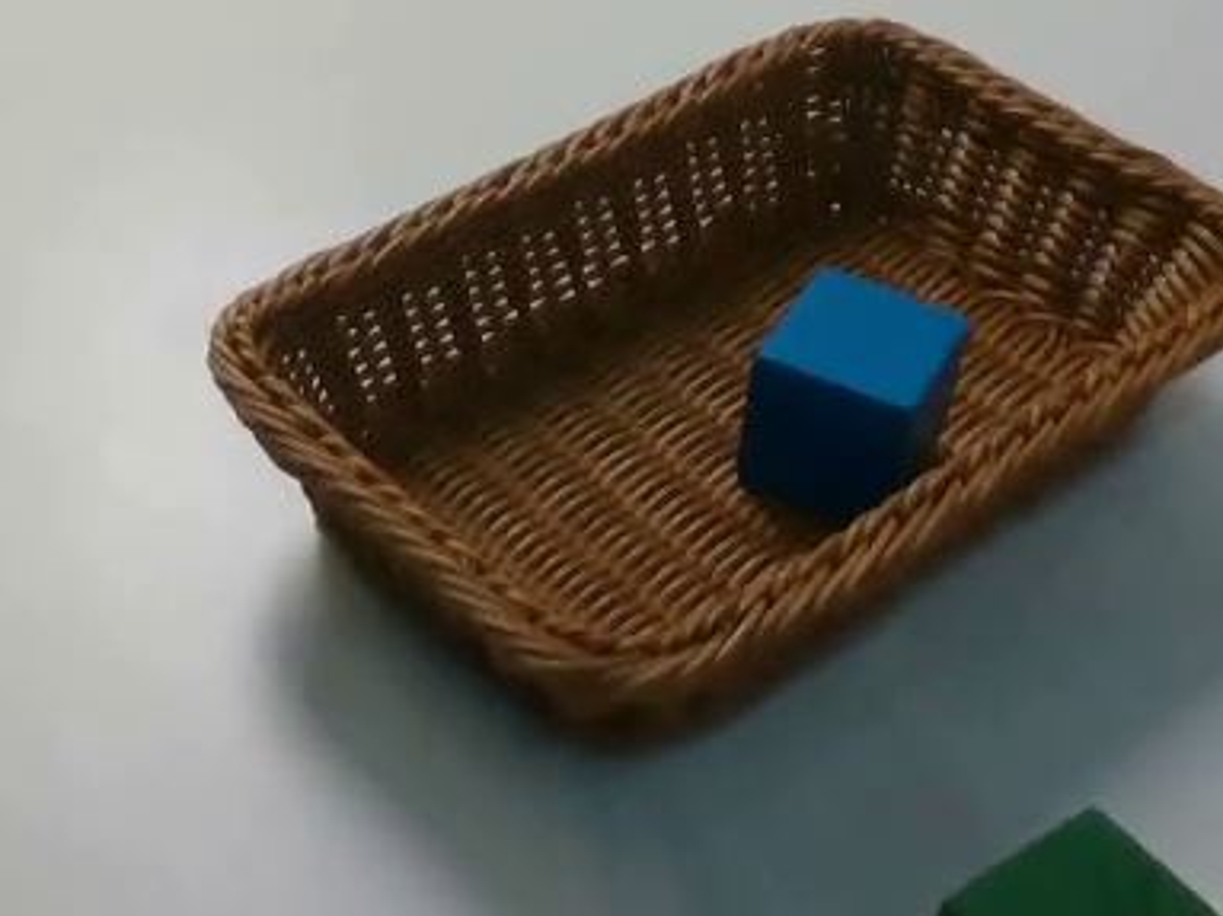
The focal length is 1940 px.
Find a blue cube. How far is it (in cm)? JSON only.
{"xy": [850, 381], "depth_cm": 55.4}
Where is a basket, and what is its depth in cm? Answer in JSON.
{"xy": [496, 387], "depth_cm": 63.4}
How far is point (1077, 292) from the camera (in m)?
0.66
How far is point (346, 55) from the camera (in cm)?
79.0
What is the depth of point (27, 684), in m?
0.55
